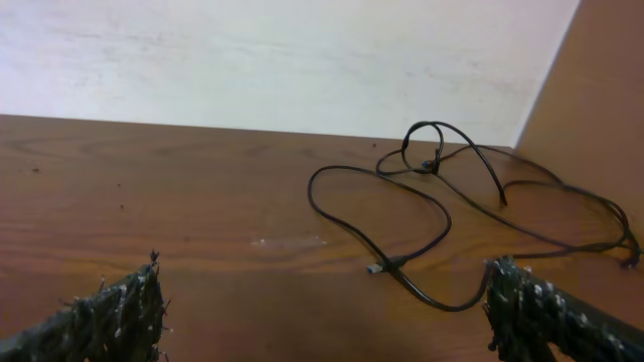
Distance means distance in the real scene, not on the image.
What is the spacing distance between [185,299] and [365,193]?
10.37 inches

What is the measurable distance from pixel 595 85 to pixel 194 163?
660mm

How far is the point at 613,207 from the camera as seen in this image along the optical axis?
1.605 ft

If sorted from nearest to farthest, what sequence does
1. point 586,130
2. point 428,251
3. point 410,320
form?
point 410,320 < point 428,251 < point 586,130

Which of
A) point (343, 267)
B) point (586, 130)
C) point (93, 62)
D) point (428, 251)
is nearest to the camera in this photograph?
point (343, 267)

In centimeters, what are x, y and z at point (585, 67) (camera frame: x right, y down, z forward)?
(45.8, -19.3, 55.7)

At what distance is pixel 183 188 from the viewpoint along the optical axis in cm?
41.9

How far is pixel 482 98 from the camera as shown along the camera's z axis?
642 mm

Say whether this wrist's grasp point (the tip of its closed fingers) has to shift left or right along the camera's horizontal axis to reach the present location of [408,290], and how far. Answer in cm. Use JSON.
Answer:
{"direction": "right", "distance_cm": 8.6}

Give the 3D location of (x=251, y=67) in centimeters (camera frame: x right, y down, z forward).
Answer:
(-11.5, -18.9, 55.0)

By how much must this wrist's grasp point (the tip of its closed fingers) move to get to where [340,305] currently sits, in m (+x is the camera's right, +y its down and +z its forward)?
(0.019, 0.077, 0.196)

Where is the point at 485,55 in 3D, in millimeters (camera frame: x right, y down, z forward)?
(308, -229, 600)

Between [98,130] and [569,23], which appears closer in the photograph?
[98,130]

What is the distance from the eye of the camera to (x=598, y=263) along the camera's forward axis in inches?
14.72

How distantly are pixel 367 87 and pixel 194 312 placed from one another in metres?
0.471

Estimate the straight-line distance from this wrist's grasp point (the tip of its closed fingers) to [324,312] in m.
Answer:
0.205

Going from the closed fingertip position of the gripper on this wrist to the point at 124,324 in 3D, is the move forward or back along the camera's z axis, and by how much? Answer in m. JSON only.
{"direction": "back", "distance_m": 0.017}

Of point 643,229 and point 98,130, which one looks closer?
point 643,229

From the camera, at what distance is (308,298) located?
0.294 metres

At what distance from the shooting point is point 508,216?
1.444ft

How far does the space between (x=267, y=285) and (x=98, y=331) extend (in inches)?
9.50

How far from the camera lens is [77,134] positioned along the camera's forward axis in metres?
0.515

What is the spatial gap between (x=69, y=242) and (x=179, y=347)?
17.4 cm

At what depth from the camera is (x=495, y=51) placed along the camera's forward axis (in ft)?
1.963

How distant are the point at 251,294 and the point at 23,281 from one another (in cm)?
19.5

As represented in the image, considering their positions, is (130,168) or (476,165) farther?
(476,165)

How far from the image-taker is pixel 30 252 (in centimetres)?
30.5
